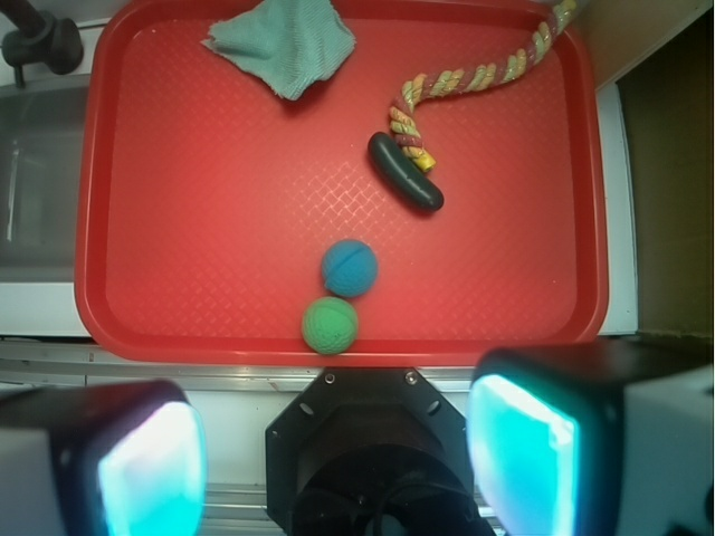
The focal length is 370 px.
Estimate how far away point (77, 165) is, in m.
0.285
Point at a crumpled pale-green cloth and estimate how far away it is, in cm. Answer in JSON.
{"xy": [285, 44], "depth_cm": 27.5}
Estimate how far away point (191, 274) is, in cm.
28.1
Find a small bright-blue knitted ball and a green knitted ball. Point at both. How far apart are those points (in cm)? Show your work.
Small bright-blue knitted ball: pixel (350, 269), depth ≈ 25.0 cm
Green knitted ball: pixel (331, 324), depth ≈ 24.5 cm
Gap in the image plane ≈ 3.9 cm
Depth gap = 25.0 - 24.5 = 0.5 cm
Straight-line distance = √(gap in the image plane² + depth gap²) = √(3.9² + 0.5²) = 3.9 cm
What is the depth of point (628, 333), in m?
0.293
